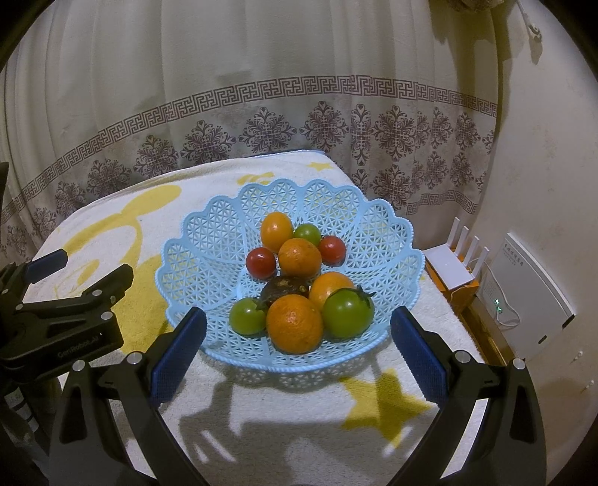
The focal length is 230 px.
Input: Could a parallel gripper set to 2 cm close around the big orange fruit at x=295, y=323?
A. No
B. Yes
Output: A
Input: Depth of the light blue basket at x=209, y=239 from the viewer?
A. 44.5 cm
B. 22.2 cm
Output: B
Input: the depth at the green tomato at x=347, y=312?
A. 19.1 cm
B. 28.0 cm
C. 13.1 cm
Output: C
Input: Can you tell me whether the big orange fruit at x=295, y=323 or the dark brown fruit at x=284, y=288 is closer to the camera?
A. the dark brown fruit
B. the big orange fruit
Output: B
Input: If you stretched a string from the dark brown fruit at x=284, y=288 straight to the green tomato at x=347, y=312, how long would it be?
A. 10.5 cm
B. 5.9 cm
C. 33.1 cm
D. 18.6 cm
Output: B
